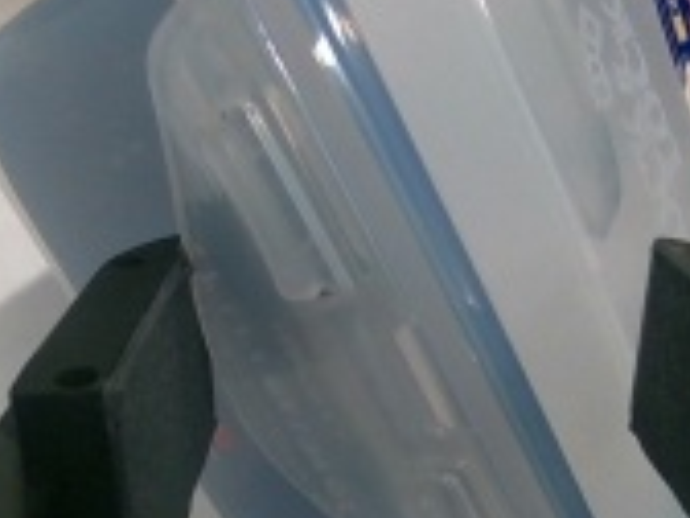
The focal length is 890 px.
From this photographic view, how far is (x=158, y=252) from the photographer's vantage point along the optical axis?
108mm

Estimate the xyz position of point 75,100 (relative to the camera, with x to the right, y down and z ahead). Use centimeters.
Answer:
(-3.6, -2.1, 12.2)

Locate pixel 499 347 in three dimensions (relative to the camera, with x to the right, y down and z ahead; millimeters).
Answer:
(17, 10, 100)

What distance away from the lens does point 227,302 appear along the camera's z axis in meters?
0.116

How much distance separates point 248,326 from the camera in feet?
0.381

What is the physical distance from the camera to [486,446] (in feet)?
0.333

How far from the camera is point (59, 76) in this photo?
12.0cm

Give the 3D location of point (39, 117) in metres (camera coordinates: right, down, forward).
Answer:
(-0.043, -0.020, 0.126)

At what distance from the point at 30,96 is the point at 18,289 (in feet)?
0.167

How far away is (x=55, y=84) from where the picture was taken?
122 mm

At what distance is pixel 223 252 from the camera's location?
0.359 feet

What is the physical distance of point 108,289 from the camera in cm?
9.7

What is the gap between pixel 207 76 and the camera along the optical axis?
0.319 feet
